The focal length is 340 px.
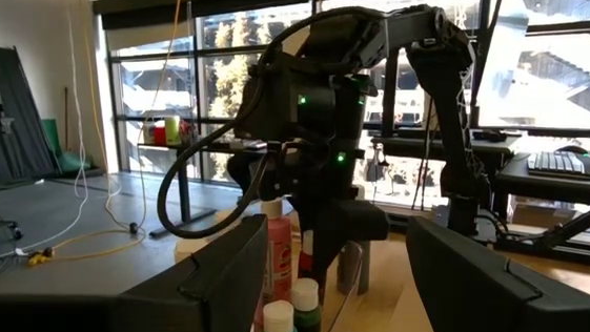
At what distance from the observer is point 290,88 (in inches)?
11.26

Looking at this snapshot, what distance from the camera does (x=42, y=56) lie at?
4.219 meters

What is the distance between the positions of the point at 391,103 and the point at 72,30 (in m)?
4.653

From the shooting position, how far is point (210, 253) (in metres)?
0.077

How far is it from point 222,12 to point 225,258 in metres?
4.145

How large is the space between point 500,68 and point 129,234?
287.1cm

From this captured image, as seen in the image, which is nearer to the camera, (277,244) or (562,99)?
(277,244)

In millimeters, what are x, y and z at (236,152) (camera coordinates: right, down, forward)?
(-395, -88, 2313)

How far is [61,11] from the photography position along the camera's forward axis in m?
4.225

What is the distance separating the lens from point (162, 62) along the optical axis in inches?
167.81

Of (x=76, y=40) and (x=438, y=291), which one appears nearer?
(x=438, y=291)

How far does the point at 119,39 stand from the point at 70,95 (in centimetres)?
96.2

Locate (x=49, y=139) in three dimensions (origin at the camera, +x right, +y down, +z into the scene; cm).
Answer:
(-318.8, -34.9, 449.6)

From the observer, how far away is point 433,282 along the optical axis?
8.6 centimetres

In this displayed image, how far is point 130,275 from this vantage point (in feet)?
7.351

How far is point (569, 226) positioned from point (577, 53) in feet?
9.232

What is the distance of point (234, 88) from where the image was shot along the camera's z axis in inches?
153.44

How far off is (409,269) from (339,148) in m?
0.340

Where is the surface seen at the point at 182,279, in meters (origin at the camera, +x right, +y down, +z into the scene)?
(-0.021, 0.022, 0.064)

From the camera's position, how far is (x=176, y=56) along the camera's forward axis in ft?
13.628

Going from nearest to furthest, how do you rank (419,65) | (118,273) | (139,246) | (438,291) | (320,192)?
(438,291) < (320,192) < (419,65) < (118,273) < (139,246)

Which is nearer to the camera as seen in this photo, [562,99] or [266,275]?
[266,275]

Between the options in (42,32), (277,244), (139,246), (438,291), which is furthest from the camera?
(42,32)
